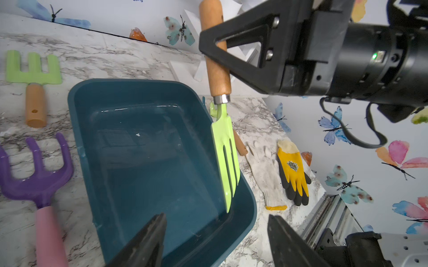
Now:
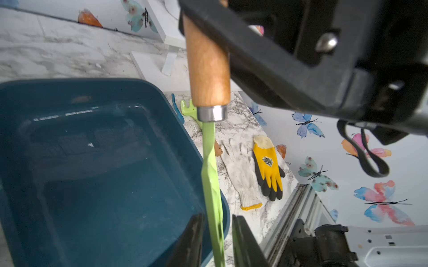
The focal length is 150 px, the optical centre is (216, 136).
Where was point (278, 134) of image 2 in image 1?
[303, 141]
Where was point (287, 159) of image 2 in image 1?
[313, 168]
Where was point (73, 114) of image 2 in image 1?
[126, 109]
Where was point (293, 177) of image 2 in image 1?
[320, 185]
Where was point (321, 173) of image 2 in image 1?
[352, 183]
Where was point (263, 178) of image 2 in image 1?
[288, 181]
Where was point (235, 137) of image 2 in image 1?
[259, 140]
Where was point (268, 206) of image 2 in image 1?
[293, 210]
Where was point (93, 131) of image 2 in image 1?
[139, 124]
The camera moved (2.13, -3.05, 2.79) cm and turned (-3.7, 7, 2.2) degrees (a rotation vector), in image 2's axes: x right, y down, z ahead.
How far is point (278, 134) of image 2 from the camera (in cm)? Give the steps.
Match in image 1: (303, 141)
Lens distortion: small
Without the rotation = (303, 141) rotated by (3.7, -7, -2.2) degrees = (280, 128)
Shift in y = 128 - 134 = -6 px, too small to triangulate
Estimated depth: about 69.1 cm
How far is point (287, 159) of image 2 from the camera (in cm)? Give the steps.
Match in image 1: (313, 168)
Lens distortion: small
Without the rotation = (313, 168) rotated by (3.7, -7, -2.2) degrees = (289, 153)
Shift in y = 153 - 159 = -6 px, too small to triangulate
Estimated depth: about 69.1 cm
